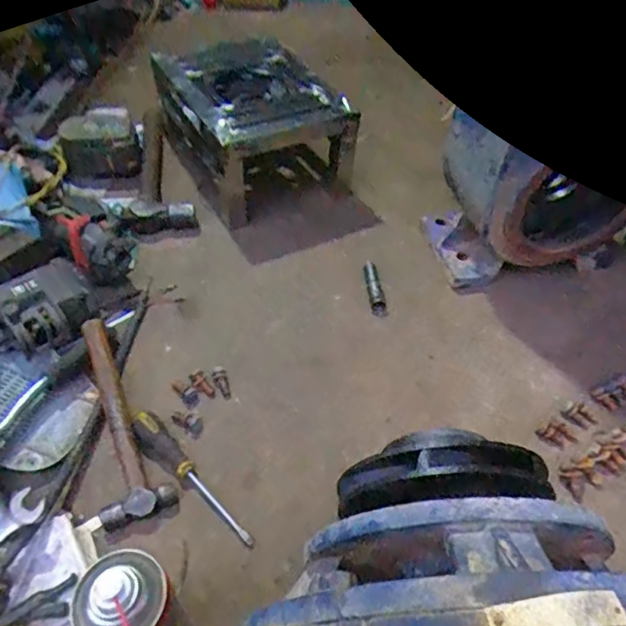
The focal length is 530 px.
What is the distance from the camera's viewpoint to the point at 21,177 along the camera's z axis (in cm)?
68.9

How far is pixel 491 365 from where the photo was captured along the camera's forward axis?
69.8 centimetres

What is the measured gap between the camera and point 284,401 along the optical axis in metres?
0.657

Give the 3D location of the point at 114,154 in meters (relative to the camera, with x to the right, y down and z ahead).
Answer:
(-0.315, -0.251, 0.845)

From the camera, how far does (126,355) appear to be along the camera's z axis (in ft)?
2.200

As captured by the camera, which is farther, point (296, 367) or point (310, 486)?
point (296, 367)

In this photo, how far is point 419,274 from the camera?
801mm

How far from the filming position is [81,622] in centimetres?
35.6

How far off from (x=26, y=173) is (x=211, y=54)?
14.48 inches

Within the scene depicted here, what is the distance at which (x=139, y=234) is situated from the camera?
76.2 cm

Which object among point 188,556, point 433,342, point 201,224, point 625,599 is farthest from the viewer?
point 201,224

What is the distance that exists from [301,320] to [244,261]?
0.418 ft

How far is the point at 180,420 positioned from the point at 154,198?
0.412 meters

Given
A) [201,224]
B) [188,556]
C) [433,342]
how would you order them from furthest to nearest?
[201,224]
[433,342]
[188,556]

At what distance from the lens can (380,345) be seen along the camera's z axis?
72.0cm

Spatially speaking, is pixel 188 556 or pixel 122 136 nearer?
pixel 188 556

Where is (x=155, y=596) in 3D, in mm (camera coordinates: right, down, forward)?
(-108, 194, 366)

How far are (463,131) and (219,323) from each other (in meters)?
0.415

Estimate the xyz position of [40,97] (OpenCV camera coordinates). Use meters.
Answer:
(-0.481, -0.381, 0.943)

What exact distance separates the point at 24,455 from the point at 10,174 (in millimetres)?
361

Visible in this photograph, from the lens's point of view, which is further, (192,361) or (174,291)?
(174,291)

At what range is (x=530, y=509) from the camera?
1.035ft

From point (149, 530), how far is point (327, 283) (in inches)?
15.76
